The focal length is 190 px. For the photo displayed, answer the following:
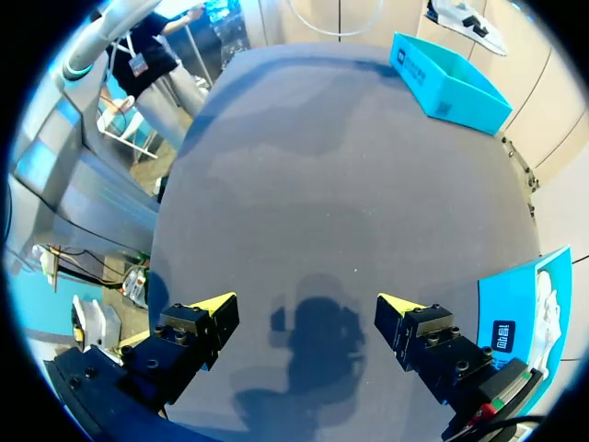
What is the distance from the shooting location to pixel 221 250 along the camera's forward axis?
30.0 cm

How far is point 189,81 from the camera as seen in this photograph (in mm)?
751

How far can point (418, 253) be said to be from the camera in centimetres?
27.5

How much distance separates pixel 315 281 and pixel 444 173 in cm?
33.6

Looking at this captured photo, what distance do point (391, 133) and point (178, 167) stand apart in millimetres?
494

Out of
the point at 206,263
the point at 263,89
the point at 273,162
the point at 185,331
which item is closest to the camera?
the point at 185,331

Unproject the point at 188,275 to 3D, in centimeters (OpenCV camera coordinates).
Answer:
(-21.2, 8.7, 28.9)

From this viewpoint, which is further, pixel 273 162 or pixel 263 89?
pixel 263 89

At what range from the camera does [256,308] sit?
268mm

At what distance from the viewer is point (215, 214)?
322 millimetres

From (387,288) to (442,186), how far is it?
0.754 ft

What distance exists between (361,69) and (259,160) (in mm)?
481

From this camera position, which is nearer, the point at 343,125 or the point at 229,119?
the point at 343,125

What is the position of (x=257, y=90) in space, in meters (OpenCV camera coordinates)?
(-0.145, -0.390, 0.443)

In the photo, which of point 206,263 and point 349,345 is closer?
point 349,345

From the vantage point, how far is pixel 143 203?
52.8cm

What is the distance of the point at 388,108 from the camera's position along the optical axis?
386mm

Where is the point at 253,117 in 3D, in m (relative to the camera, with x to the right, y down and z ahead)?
(-0.130, -0.262, 0.400)

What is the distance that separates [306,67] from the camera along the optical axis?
47.5 cm

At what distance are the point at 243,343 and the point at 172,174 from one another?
394mm

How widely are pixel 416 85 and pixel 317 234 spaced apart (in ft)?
1.67

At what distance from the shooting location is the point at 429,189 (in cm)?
30.9

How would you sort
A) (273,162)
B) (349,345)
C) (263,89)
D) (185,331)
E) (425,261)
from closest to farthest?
(185,331) → (349,345) → (425,261) → (273,162) → (263,89)
